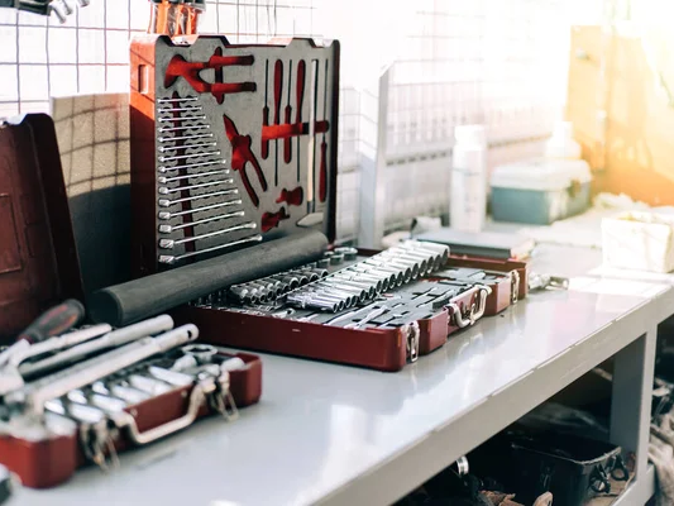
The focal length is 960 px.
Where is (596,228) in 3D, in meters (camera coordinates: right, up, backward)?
(0.71, 0.07, -2.64)

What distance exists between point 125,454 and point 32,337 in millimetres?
226

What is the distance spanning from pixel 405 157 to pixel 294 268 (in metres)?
0.91

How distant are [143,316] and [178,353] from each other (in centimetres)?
16

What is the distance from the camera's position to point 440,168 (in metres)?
2.72

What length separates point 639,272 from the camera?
2.09 metres

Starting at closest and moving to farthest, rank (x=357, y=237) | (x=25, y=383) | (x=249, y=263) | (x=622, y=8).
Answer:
(x=25, y=383) → (x=249, y=263) → (x=357, y=237) → (x=622, y=8)

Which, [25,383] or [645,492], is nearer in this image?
[25,383]

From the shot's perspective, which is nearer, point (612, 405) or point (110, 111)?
point (110, 111)

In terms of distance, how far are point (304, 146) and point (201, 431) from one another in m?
0.85

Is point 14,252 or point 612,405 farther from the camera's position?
point 612,405

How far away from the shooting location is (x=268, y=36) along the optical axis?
192 centimetres

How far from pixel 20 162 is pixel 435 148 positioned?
154 cm

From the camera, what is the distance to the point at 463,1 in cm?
275

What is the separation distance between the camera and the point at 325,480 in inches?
38.0

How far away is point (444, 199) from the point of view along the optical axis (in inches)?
109

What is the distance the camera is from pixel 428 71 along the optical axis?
2.61 meters

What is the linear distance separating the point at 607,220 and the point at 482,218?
1.40 feet

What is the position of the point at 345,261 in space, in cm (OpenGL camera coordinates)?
(2, -2, -181)

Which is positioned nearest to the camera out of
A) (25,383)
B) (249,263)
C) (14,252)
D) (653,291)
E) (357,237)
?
(25,383)

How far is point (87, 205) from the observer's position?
58.9 inches

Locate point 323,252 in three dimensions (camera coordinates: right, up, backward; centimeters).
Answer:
(-3, 0, -177)

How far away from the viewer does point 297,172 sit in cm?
182
